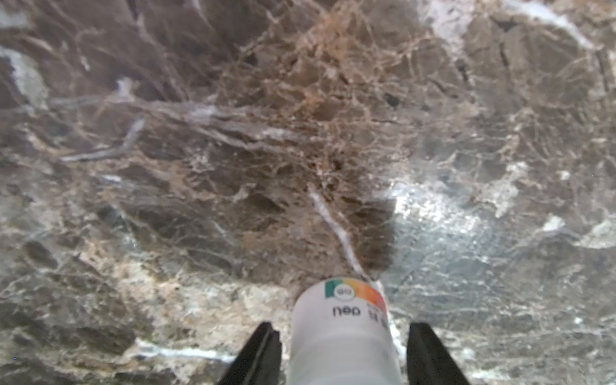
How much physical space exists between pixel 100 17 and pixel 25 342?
4.44 inches

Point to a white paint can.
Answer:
[342,356]

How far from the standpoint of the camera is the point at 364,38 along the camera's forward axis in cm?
7.6

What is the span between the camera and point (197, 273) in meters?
0.113

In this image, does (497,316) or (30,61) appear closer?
(30,61)

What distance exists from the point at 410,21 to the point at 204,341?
0.123 meters

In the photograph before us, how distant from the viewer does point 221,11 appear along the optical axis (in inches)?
2.97

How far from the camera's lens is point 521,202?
0.316 ft

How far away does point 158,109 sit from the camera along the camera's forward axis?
88mm

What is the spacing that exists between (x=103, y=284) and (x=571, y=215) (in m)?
0.157

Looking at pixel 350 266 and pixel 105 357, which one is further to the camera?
pixel 105 357

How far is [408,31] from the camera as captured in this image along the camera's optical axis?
0.246ft

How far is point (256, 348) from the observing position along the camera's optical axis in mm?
84

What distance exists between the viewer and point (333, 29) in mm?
76

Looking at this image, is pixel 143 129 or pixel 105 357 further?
pixel 105 357

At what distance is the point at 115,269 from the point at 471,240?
0.117 meters

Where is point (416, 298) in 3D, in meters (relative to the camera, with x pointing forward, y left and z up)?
(0.116, -0.040, -0.036)

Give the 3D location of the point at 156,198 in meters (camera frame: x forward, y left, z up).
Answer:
(0.100, 0.044, -0.001)
